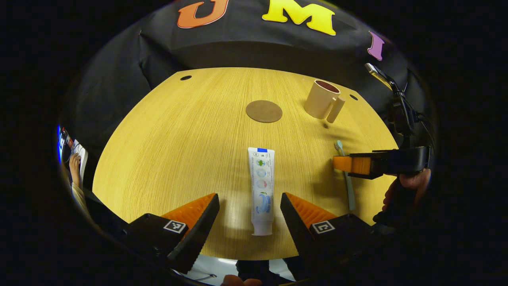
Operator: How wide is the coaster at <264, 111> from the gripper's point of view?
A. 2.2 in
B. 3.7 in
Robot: B
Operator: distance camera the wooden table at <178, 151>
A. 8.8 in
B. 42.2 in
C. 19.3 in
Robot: A
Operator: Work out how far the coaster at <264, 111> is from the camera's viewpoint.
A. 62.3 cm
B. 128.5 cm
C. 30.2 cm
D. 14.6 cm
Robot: C
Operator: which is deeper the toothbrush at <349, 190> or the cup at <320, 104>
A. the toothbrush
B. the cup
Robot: B
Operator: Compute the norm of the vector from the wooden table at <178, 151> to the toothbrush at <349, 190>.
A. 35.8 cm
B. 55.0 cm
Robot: A
